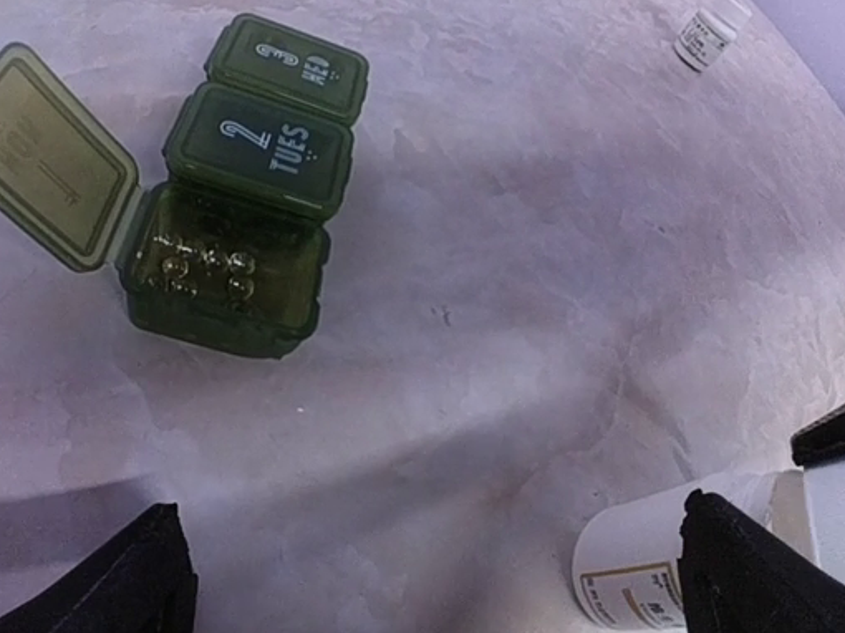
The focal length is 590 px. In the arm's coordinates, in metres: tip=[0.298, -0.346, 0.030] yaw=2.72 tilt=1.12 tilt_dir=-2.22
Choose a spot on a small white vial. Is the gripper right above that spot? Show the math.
Small white vial: pixel (714, 25)
Going straight down, the gripper lands at: (384, 551)
Error right in the image: about 0.184 m
Error up in the image: about 0.269 m
Image right, in the arm's axes = (cos(yaw), sin(yaw)) = (cos(2.72), sin(2.72)) = (-0.912, 0.409)
Image up, in the arm's axes = (-sin(yaw), cos(yaw)) = (-0.409, -0.912)
Move = error right * image right + error up * image up = 0.184 * (-0.912, 0.409) + 0.269 * (-0.409, -0.912) = (-0.278, -0.170) m
New position = tip + move = (0.298, -0.346) + (-0.278, -0.170) = (0.020, -0.516) m
Length of the move = sqrt((-0.278)^2 + (-0.170)^2) = 0.326 m
Lined up (within 0.02 m)? 0.326 >= 0.02, so no
